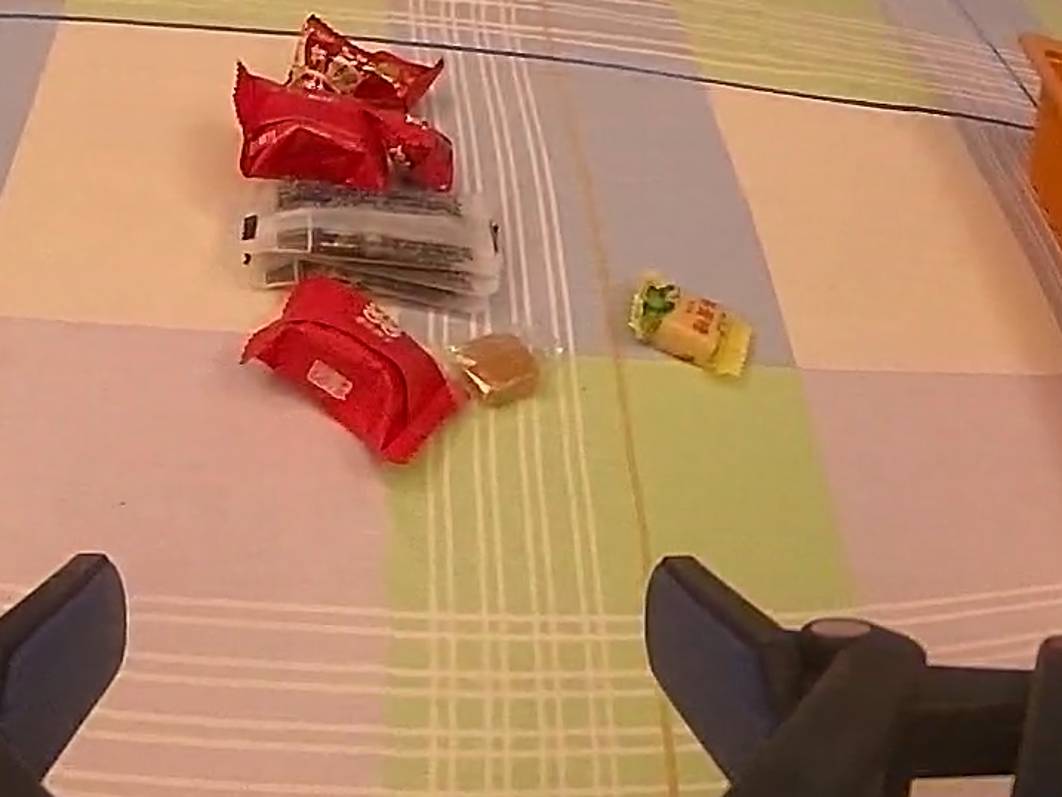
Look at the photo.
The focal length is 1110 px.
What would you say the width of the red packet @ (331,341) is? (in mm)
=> 35 mm
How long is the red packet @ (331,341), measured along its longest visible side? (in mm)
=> 60 mm
